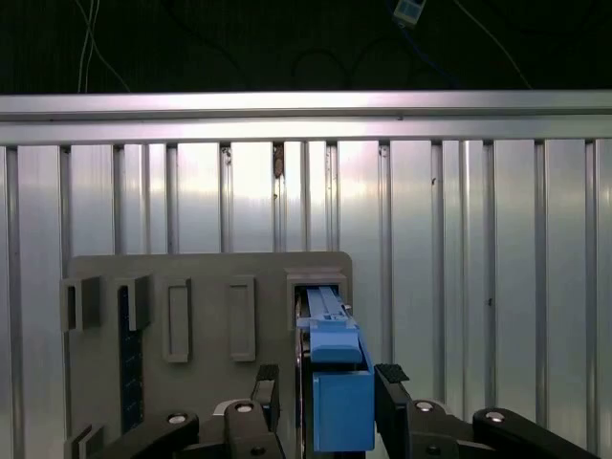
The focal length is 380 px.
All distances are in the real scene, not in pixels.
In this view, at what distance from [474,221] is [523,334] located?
9.5 centimetres

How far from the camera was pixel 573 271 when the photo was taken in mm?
291

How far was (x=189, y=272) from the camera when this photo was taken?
10.83 inches

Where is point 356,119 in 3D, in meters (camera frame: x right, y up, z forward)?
(0.040, 0.087, 0.287)

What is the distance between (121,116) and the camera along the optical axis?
0.285m

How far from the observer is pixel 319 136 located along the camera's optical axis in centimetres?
28.6

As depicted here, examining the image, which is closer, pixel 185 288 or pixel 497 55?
pixel 185 288

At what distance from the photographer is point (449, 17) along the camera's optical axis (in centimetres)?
110.0

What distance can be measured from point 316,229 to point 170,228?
0.110 meters

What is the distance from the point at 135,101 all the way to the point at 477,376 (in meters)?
0.333

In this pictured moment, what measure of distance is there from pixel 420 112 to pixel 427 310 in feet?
0.495

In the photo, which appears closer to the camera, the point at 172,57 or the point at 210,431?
the point at 210,431

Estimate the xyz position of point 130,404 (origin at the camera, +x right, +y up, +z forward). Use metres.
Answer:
(-0.119, -0.117, 0.258)

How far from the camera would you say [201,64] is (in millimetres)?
1090

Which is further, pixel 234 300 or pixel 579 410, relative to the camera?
pixel 579 410

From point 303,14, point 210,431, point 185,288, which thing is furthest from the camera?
point 303,14

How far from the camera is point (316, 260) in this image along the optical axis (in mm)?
279

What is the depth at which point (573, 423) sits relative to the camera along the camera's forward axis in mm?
291

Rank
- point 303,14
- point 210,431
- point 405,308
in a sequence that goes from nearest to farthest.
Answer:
point 210,431 → point 405,308 → point 303,14

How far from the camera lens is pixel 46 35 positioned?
3.584 feet

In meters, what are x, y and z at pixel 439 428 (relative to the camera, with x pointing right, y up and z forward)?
(0.038, -0.054, 0.105)

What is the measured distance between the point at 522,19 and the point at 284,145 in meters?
1.197

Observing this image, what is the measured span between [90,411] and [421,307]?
0.258 metres
